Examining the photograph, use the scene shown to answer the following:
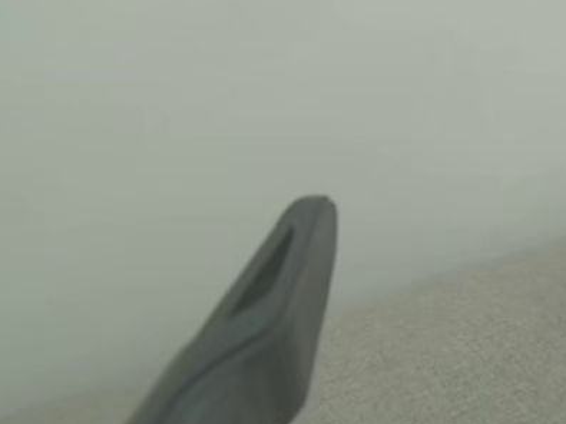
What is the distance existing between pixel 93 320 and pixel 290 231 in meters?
0.51

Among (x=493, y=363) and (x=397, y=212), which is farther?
(x=397, y=212)

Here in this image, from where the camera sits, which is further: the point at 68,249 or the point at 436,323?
the point at 68,249

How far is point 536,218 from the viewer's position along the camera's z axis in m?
0.65

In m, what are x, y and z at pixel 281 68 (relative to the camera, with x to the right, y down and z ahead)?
(-0.001, -0.108, 0.542)

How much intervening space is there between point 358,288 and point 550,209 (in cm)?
20.2

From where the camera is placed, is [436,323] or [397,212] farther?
[397,212]

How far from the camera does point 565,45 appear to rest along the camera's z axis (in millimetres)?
589

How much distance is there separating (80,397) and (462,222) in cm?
35.2

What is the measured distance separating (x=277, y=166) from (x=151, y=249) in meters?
0.11

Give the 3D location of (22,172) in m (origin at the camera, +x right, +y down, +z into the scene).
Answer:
(-0.166, -0.028, 0.532)

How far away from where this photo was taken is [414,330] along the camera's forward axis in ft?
1.25

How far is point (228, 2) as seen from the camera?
1.694 feet

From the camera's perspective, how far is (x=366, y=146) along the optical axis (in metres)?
0.58

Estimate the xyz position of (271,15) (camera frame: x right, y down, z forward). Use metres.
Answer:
(-0.008, -0.143, 0.527)

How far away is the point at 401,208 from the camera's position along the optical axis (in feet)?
2.00

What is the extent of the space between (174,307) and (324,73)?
21.4 cm

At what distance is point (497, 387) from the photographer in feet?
1.05

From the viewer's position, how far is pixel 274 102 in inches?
21.70

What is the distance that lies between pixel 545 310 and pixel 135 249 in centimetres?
31.6

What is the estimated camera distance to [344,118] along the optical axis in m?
0.57
